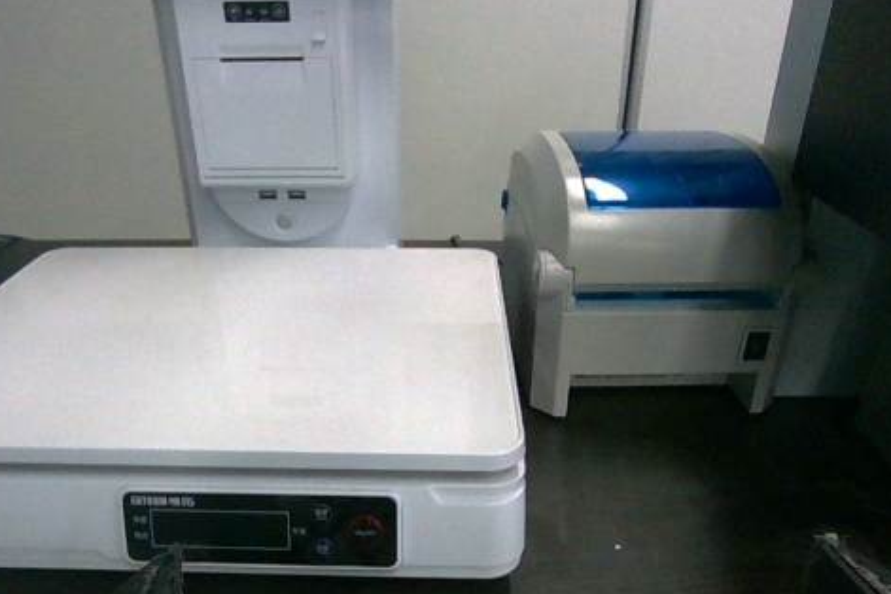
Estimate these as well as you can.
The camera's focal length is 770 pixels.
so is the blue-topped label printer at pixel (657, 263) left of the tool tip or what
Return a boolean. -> False
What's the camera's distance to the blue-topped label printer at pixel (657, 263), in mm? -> 487
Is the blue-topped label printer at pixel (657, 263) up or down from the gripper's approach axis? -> down
